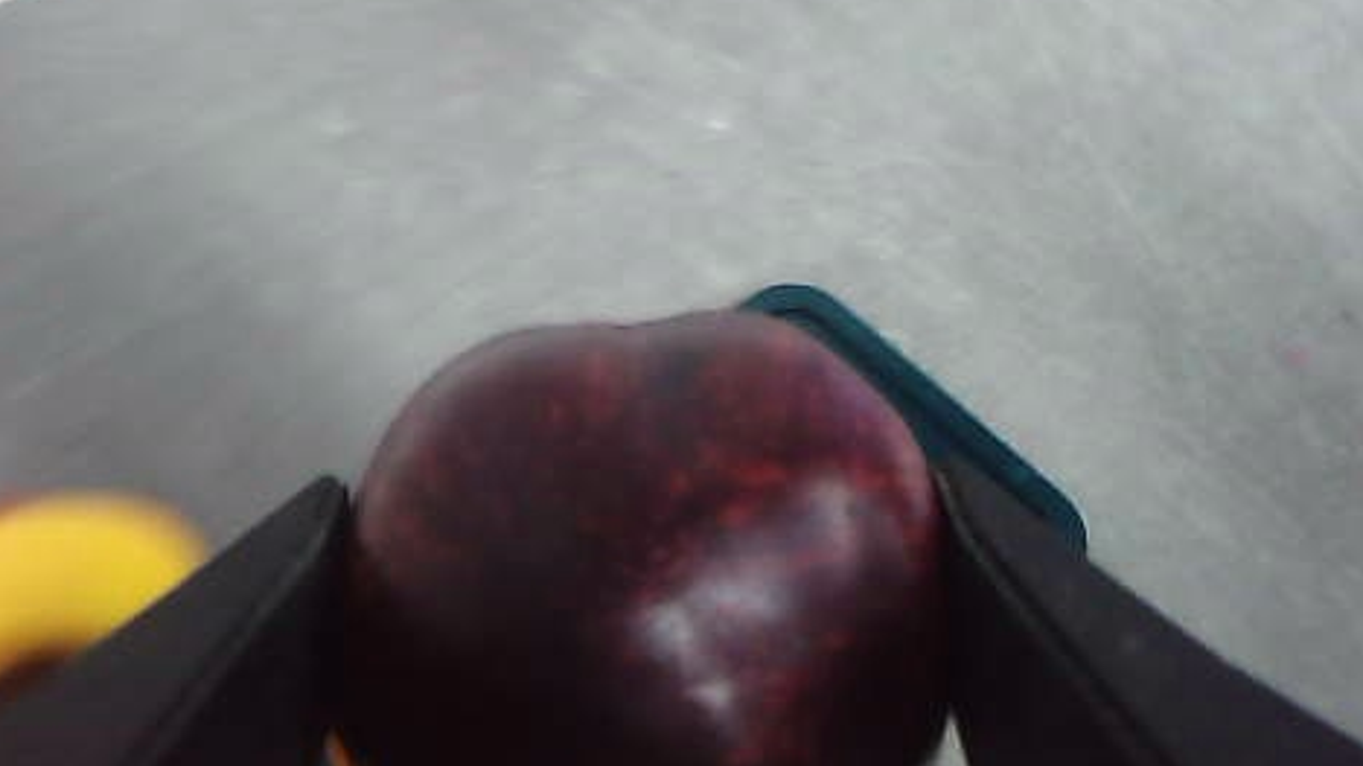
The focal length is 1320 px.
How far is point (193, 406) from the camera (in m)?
0.498
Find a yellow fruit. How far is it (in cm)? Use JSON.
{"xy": [56, 569], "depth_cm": 35.2}
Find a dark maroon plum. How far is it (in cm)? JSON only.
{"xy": [645, 560], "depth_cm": 9.6}
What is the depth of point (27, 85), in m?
0.590
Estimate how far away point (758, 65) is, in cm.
63.4
